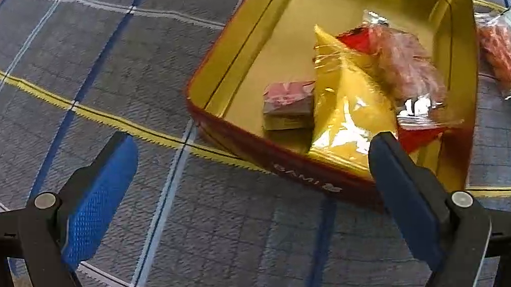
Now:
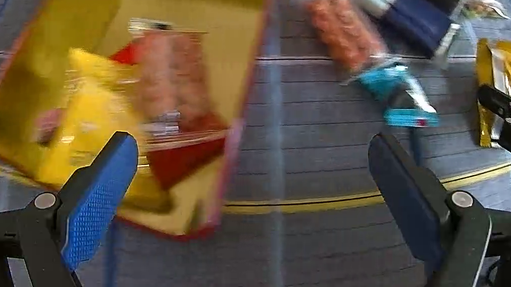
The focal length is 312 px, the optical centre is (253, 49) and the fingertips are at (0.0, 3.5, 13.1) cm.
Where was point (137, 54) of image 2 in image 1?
[374, 42]
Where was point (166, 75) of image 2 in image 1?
[413, 66]
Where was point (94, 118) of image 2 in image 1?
[361, 96]
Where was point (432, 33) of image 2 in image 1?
out of view
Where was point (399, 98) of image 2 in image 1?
out of view
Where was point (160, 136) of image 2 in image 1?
[414, 118]
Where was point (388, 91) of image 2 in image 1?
out of view
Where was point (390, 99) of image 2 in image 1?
out of view
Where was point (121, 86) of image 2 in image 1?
[365, 69]
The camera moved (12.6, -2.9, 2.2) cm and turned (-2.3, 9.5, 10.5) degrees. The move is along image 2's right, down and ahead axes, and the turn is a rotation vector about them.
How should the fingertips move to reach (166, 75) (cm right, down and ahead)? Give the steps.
Same point in image 1: (413, 66)
Lens distortion: too large to triangulate
Estimated depth ≈ 18.3 cm
Right of the camera = (x - centre x) × depth / focal length = (166 - 253) × 18.3 / 312 = -5.1 cm
Down from the camera = (y - centre y) × depth / focal length = (75 - 49) × 18.3 / 312 = 1.5 cm
Offset = (right, down, depth) - fingertips = (-5.1, 1.5, 18.3) - (0.0, 3.5, 13.1) = (-5.1, -2.0, 5.2) cm
Between the fingers? no
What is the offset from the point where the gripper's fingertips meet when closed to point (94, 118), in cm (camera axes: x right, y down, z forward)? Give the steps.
Same point in image 1: (361, 96)
Lens distortion: too large to triangulate
Estimated depth ≈ 15.7 cm
Right of the camera ≈ -9.0 cm
Down from the camera ≈ 3.9 cm
Offset = (right, down, depth) - fingertips = (-9.0, 3.9, 15.7) - (0.0, 3.5, 13.1) = (-9.0, 0.4, 2.6) cm
Between the fingers? no
